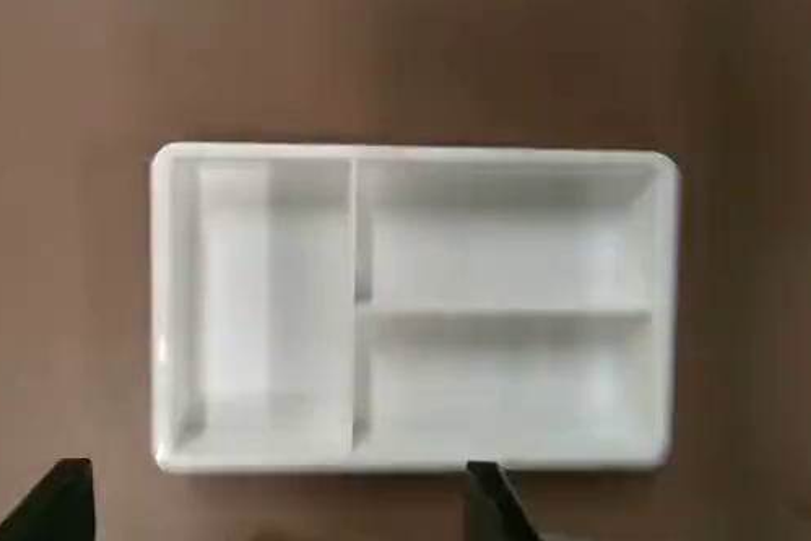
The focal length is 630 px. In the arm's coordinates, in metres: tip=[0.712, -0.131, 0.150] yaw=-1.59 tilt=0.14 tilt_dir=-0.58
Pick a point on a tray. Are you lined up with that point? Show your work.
Tray: pixel (369, 306)
Where the gripper would land: (281, 366)
Gap right in the image ≈ 0.043 m
Gap up in the image ≈ 0.030 m
Image right, in the arm's axes = (cos(yaw), sin(yaw)) = (cos(-1.59), sin(-1.59)) = (-0.019, -1.000)
Image up, in the arm's axes = (-sin(yaw), cos(yaw)) = (1.000, -0.019)
Move = gap right × image right + gap up × image up = 0.043 × (-0.019, -1.000) + 0.030 × (1.000, -0.019) = (0.029, -0.044) m
Goal = tip + move = (0.712, -0.131) + (0.029, -0.044) = (0.741, -0.175) m
Length of the move = √(0.029² + (-0.044)²) = 0.053 m
Lined up (within 0.02 m)? 0.053 ≥ 0.02, so no
